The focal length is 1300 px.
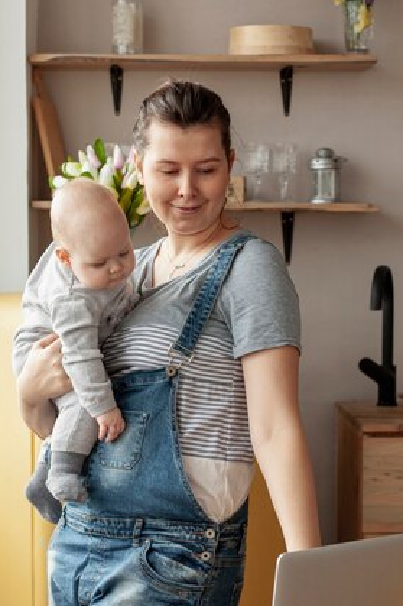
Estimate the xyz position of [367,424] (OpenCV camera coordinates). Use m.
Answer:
(0.44, 0.32, 3.43)

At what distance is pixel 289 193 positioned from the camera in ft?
12.6

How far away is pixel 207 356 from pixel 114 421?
164mm

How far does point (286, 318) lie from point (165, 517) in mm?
322

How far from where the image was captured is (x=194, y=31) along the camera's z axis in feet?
12.7

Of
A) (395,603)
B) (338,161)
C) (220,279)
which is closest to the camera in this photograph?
(395,603)

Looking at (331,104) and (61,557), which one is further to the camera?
(331,104)

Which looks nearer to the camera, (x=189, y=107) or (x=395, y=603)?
(x=395, y=603)

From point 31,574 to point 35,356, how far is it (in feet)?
3.58

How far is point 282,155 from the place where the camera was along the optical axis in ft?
12.5

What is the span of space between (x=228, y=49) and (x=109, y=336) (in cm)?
206

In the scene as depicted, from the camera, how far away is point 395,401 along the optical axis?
3755 millimetres

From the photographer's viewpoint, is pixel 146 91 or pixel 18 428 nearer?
pixel 18 428

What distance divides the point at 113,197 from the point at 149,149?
0.50 feet

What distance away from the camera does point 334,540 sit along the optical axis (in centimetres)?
390

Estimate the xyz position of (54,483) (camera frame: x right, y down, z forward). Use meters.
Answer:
(-0.21, 0.26, 1.86)

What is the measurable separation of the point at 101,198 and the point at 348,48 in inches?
77.9

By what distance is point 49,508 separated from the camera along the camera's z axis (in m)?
2.06

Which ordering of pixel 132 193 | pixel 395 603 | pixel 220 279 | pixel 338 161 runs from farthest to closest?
pixel 338 161
pixel 132 193
pixel 220 279
pixel 395 603

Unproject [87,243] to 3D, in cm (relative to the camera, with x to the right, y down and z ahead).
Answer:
(-17, -9, 195)

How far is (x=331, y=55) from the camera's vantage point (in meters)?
3.70

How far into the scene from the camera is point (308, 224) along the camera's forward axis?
393cm

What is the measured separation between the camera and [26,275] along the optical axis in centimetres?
361
